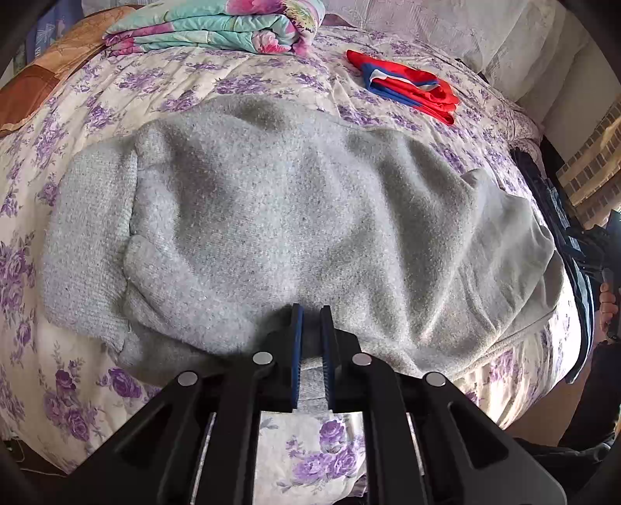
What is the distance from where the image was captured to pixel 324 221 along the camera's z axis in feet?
0.425

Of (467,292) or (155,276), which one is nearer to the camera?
(155,276)

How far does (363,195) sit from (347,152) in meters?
0.043

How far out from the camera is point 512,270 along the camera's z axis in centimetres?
20.5

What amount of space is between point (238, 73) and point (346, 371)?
34.1 centimetres

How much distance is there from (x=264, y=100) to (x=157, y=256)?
0.387 feet

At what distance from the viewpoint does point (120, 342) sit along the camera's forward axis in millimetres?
85

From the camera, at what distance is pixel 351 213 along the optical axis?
0.460 ft

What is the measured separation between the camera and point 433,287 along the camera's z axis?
0.146 m

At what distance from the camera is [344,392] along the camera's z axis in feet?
0.215

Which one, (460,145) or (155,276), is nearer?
(155,276)

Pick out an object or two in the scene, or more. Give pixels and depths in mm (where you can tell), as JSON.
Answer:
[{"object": "purple-flowered bedspread", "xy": [241, 83], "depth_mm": 227}, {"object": "folded floral quilt", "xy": [217, 27]}]

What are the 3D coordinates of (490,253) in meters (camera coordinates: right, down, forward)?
(0.200, -0.002, 0.209)

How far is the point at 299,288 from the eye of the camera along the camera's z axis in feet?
0.394

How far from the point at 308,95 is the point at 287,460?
33.3cm

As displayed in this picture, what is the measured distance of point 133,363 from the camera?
0.087 m

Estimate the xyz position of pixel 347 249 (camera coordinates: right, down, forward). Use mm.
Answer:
(22, -3, 132)

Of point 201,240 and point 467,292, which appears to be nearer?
point 201,240
